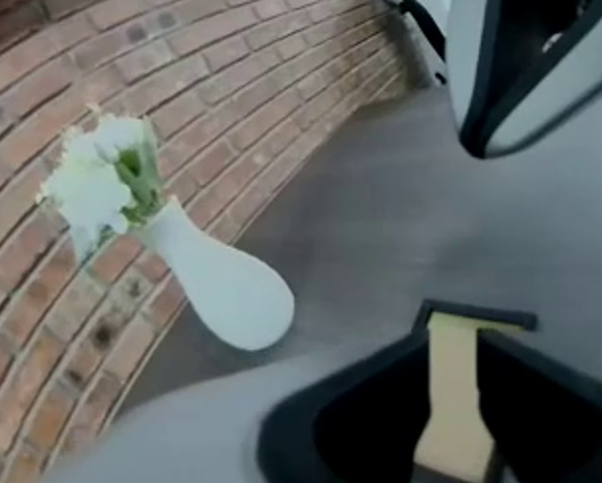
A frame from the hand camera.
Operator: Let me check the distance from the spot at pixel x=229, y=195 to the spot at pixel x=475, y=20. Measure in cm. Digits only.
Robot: 65.6
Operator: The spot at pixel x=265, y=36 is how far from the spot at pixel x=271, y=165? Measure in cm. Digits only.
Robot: 33.8
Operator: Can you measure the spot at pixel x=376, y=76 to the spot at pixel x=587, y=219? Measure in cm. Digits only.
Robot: 98.4
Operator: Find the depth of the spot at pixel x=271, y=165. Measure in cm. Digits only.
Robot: 76.1
